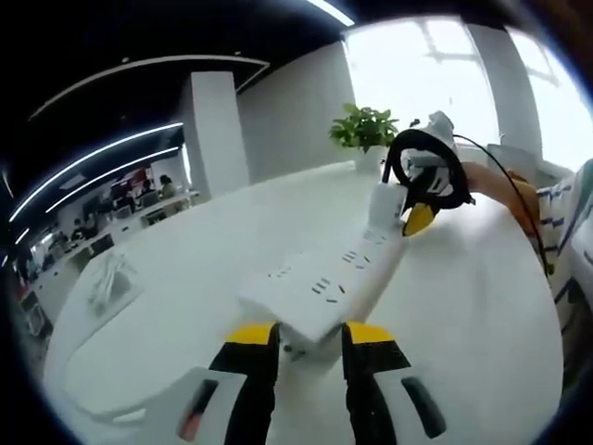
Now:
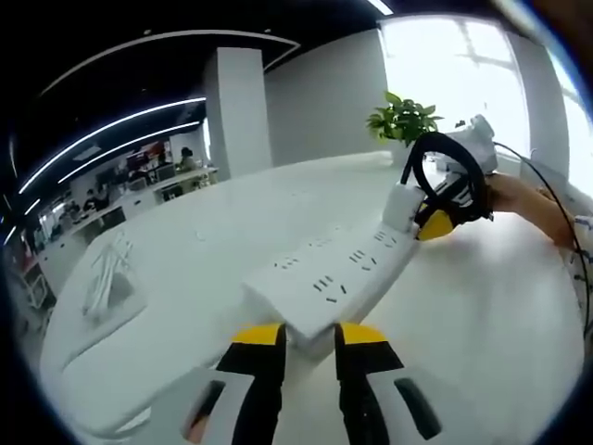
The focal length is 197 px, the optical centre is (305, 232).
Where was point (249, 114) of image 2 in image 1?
[225, 136]
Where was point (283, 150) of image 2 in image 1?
[258, 168]
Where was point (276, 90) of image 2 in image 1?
[249, 110]
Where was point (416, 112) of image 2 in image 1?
[373, 118]
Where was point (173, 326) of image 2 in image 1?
[162, 296]
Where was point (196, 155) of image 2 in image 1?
[177, 181]
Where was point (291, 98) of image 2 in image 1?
[264, 117]
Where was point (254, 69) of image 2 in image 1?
[227, 92]
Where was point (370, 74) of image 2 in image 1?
[336, 86]
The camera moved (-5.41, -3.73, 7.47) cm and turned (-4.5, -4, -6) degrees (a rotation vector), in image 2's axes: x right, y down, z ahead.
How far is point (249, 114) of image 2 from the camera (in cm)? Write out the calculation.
Match in image 1: (225, 136)
Lens distortion: too large to triangulate
Depth by eye ≈ 219.1 cm
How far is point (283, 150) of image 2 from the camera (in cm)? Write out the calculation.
Match in image 1: (258, 168)
Lens distortion: too large to triangulate
Depth by eye ≈ 326.4 cm
